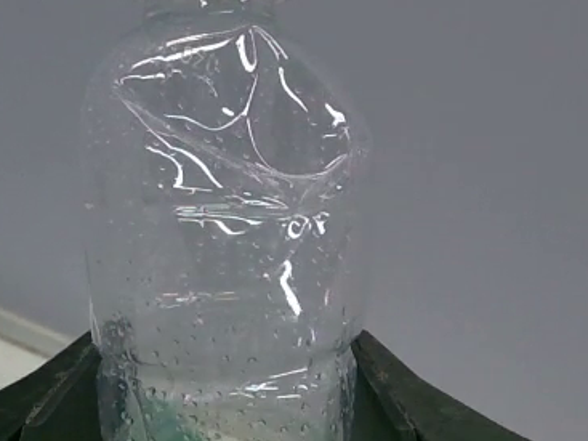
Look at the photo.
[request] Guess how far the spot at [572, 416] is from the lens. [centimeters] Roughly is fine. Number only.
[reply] 66
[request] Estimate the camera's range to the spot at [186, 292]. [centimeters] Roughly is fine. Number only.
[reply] 15
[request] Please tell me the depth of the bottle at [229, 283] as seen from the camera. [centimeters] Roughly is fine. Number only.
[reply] 16
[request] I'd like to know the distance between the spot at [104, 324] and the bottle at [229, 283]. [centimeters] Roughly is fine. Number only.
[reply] 3
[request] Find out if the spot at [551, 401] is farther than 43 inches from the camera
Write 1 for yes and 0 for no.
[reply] 0
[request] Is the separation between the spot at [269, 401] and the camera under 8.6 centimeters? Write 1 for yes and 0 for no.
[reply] 0
